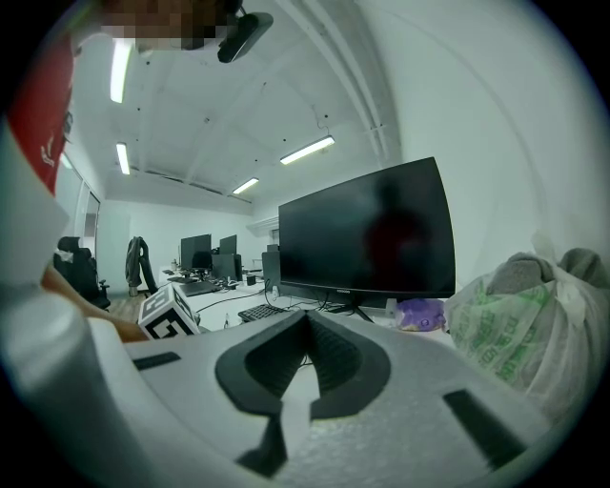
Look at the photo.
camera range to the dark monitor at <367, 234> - 40.2 cm
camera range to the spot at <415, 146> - 117.5 cm
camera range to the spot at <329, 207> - 49.1 cm
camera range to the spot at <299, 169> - 394.7 cm
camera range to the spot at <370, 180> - 40.1 cm
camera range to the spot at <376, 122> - 172.0 cm
